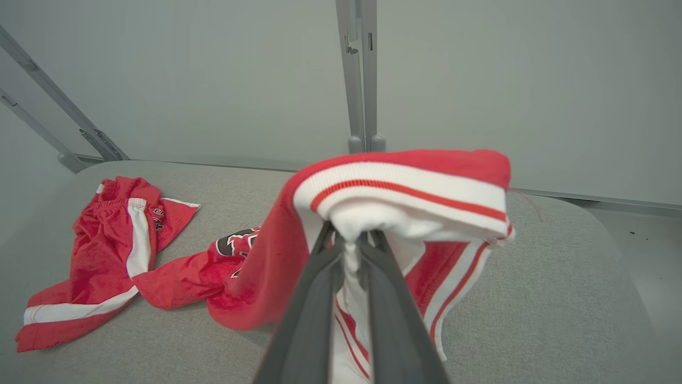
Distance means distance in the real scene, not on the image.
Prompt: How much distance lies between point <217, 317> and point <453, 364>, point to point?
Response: I get 273 millimetres.

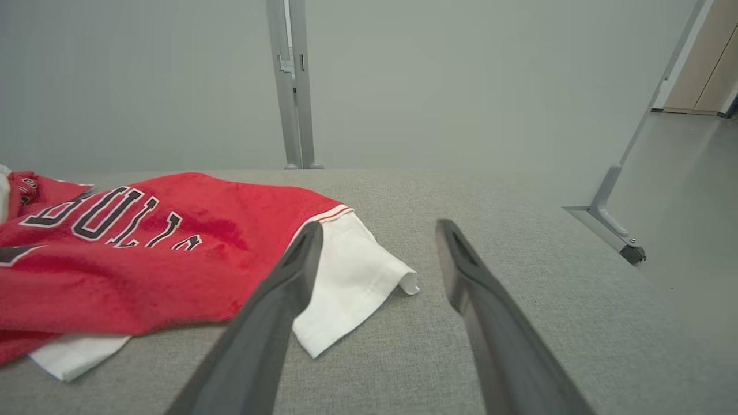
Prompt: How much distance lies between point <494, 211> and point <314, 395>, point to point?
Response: I get 294 millimetres.

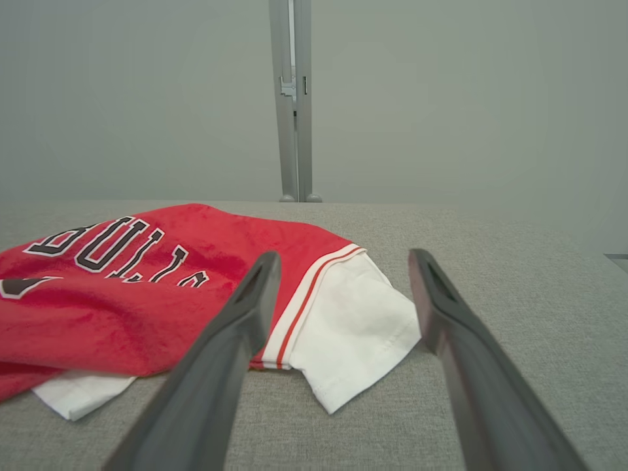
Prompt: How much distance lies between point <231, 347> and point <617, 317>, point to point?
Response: I get 350 millimetres.

